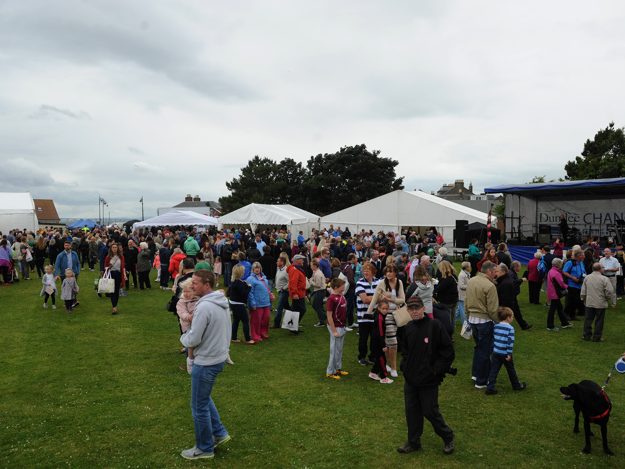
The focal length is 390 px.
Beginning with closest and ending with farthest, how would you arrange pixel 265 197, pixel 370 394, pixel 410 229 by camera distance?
pixel 370 394, pixel 410 229, pixel 265 197

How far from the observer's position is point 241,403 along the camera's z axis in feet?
16.1

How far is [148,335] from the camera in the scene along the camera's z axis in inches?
310

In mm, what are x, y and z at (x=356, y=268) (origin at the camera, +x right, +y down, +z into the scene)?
(1020, 774, 8970)

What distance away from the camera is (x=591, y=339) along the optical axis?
728cm

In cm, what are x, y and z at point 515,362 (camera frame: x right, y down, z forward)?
(331, 208, 626)

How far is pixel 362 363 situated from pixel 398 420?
185 cm

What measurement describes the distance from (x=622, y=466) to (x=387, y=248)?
1085 centimetres

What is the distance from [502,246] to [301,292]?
538 cm

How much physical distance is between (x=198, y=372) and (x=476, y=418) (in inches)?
126

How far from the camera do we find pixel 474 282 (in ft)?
17.6

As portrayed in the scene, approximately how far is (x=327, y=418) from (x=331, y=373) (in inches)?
47.6

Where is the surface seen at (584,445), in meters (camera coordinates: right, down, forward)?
(2.75, 2.13, 3.87)

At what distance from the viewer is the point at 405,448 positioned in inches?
149

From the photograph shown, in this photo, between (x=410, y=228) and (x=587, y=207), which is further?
(x=410, y=228)

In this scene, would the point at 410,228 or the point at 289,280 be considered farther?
the point at 410,228

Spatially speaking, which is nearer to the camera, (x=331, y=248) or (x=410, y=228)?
(x=331, y=248)

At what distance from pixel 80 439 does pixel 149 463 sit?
0.96 m

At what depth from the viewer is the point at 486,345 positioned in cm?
521

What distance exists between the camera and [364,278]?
5.91 metres

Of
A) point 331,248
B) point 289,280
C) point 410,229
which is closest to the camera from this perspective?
point 289,280

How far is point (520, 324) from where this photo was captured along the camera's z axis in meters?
8.22

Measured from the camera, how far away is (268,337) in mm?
7816
